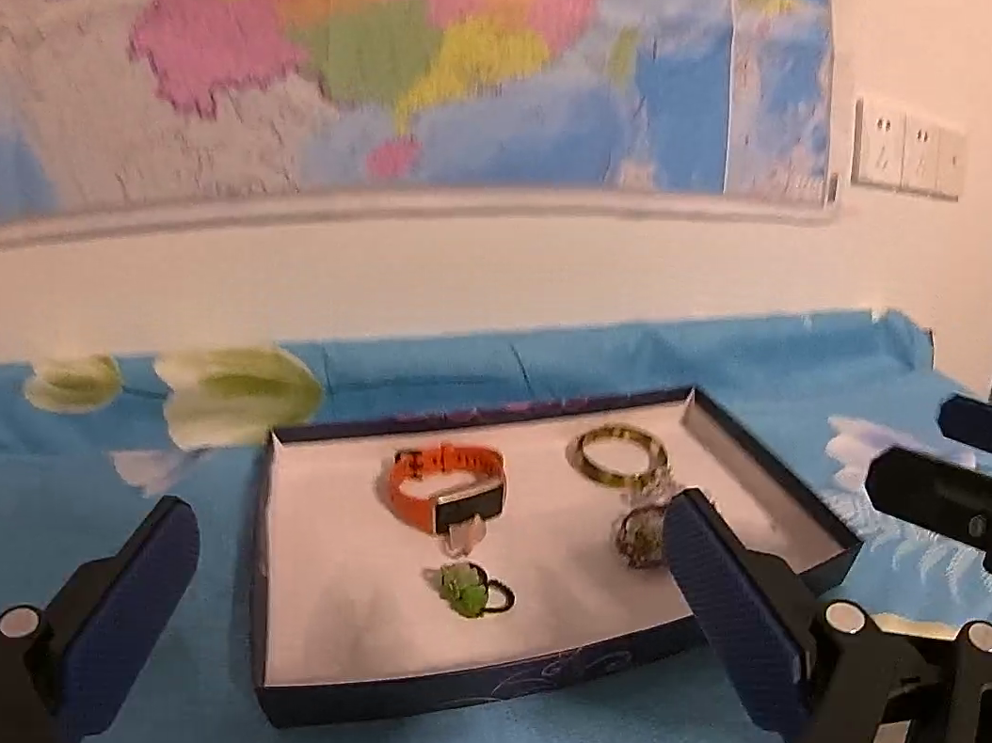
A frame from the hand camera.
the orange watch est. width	0.06 metres.
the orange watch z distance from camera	0.29 metres.
